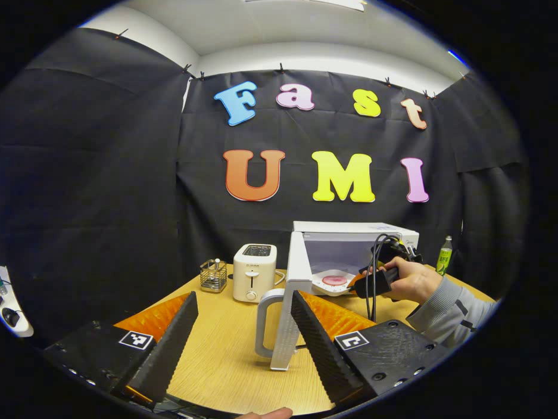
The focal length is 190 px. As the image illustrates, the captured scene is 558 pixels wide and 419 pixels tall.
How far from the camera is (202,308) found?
0.407 meters

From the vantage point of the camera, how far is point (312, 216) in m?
0.895

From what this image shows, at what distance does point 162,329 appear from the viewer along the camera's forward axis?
6.9cm

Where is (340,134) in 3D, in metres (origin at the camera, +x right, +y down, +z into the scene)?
(0.340, -0.445, 0.902)

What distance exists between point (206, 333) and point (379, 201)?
3.088 ft

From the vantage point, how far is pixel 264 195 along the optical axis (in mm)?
887

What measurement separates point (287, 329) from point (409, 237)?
0.486 meters

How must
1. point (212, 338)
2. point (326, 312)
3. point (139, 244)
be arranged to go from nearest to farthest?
point (326, 312) < point (212, 338) < point (139, 244)

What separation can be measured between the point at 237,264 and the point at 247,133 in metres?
0.746

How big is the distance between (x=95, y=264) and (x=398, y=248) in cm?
94.8

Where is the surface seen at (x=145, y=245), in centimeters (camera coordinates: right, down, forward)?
(-56.8, 17.6, 65.6)

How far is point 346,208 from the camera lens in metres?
0.890

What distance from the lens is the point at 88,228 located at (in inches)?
16.44

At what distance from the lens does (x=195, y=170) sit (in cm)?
85.9

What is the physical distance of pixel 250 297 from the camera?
0.462 m

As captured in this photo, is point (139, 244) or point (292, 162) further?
point (292, 162)

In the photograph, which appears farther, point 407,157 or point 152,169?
point 407,157

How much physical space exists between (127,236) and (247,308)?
56.9cm

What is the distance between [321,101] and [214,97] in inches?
24.39

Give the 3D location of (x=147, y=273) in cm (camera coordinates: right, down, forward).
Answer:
(-57.1, 32.8, 64.9)

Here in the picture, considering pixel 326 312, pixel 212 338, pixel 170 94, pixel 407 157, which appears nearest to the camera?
pixel 326 312

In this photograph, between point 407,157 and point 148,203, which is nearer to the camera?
point 148,203

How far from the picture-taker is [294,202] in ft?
2.932
